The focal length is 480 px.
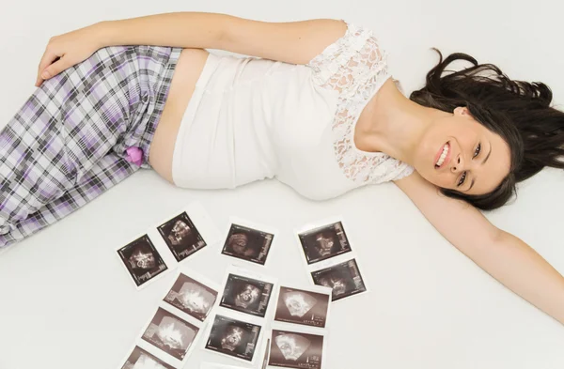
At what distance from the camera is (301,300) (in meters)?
1.43

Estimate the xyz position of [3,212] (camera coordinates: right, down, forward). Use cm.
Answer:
(-74, 7, 128)

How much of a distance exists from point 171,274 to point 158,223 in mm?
162

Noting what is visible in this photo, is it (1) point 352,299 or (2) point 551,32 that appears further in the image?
(2) point 551,32

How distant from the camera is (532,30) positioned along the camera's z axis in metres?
1.74

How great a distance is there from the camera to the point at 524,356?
141 cm

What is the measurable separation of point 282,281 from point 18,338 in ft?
2.53

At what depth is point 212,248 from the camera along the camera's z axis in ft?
4.85

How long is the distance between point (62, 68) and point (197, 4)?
623mm

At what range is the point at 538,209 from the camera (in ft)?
5.06

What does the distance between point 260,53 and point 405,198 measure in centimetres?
66

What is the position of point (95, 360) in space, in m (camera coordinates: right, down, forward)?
(-0.53, 0.50, 1.36)

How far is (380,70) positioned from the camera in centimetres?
131

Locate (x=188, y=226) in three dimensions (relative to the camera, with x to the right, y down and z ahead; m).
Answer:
(-0.29, 0.13, 1.49)

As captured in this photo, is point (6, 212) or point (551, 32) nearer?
point (6, 212)

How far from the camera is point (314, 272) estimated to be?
1466 mm

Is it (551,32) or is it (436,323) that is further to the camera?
(551,32)

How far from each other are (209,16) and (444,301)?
1085mm

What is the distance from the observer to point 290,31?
4.27ft

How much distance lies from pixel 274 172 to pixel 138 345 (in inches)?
25.2

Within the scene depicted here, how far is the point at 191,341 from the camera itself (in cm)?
139
